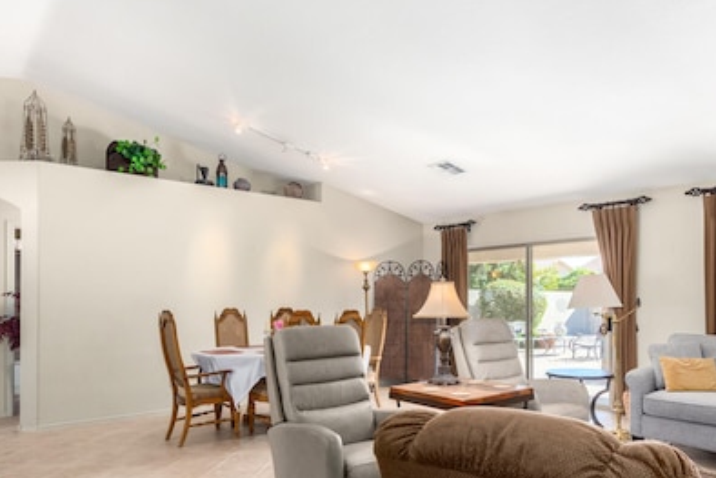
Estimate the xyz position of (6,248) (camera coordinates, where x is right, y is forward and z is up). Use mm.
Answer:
(-3632, 6358, -136)

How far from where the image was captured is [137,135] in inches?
261

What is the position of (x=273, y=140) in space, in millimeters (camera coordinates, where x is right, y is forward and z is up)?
(-876, 6313, 1031)

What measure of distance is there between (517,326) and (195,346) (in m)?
3.81

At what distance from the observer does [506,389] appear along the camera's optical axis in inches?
141

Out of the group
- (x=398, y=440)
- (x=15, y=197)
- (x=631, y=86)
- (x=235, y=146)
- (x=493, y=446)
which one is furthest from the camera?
(x=235, y=146)

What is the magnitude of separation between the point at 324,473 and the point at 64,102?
527 cm

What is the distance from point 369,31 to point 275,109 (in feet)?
6.10

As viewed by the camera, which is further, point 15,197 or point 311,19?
point 15,197

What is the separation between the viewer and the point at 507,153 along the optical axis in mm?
5225

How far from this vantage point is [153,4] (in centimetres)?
423

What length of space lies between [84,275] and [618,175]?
523cm

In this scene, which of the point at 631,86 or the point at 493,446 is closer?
the point at 493,446

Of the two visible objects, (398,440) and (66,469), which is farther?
(66,469)

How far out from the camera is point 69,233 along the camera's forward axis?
5653 millimetres

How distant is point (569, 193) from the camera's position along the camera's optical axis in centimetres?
595

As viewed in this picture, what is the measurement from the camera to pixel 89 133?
20.9 feet

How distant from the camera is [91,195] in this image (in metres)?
5.82

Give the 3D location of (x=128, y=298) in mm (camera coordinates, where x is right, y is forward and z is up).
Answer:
(-2284, 5919, -634)

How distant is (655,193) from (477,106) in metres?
2.32

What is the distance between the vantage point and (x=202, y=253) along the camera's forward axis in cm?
642

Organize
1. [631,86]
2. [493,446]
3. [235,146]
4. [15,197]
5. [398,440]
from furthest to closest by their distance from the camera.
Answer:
[235,146] > [15,197] > [631,86] > [398,440] > [493,446]

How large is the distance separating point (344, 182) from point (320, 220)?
1.93 feet
